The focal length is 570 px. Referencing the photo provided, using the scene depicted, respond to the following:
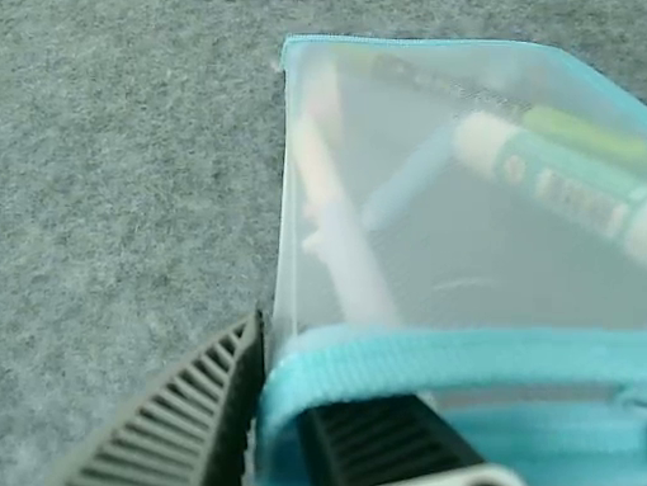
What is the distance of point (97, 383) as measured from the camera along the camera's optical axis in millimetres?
198

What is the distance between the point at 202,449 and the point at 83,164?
185 millimetres

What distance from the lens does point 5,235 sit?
0.230 meters

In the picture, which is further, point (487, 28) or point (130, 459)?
point (487, 28)

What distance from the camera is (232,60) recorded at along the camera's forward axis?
0.838ft

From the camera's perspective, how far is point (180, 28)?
0.269 metres

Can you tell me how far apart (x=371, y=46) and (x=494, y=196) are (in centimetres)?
9.1

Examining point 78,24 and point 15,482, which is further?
point 78,24

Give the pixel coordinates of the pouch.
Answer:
(468, 245)

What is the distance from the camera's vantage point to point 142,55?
0.264 meters

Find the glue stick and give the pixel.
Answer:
(570, 187)

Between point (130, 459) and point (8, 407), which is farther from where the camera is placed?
point (8, 407)

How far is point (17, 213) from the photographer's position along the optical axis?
0.766ft

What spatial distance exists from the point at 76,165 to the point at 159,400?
17.1 cm

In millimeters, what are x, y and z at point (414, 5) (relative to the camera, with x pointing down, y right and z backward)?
(-106, 41, -256)

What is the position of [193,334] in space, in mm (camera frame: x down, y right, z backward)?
(32, -45, -201)

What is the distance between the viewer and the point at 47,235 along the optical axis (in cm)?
22.7

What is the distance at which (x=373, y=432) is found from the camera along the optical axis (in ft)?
0.291

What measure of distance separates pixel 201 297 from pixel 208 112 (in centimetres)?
8.4
